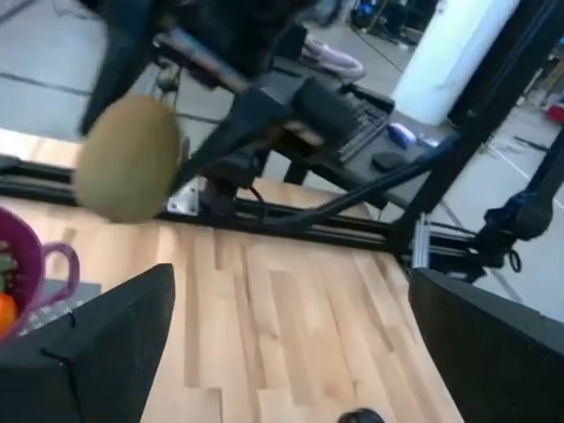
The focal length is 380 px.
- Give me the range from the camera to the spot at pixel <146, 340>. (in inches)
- Approx. 3.3 inches
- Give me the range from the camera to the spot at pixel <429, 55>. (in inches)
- Approx. 158.3 inches
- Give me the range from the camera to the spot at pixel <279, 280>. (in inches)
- Approx. 23.6 inches
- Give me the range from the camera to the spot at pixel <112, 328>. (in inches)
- Approx. 2.7 inches
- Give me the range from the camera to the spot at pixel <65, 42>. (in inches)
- Approx. 118.0 inches
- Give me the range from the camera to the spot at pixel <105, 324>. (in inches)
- Approx. 2.7 inches
